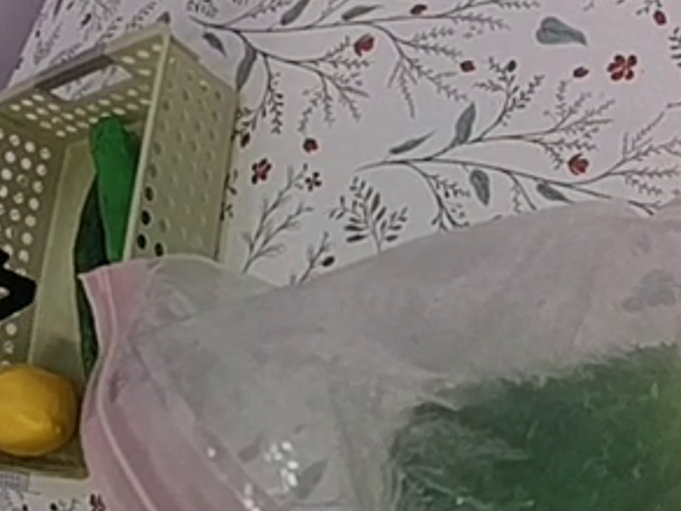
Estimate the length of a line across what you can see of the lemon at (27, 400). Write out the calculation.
Real span ≈ 6.0 cm
Opposite edges: (27, 367), (27, 456)
Apparent span = 456 − 367 = 89 px
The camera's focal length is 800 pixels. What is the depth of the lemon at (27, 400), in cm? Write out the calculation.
Depth = focal length × real span / apparent span = 800 × 6.0 / 89 = 53.9 cm
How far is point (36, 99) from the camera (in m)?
0.559
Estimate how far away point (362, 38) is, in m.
0.482
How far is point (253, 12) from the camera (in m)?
0.544
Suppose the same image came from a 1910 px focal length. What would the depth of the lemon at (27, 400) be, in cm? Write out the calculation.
Depth = focal length × real span / apparent span = 1910 × 6.0 / 89 = 128.8 cm
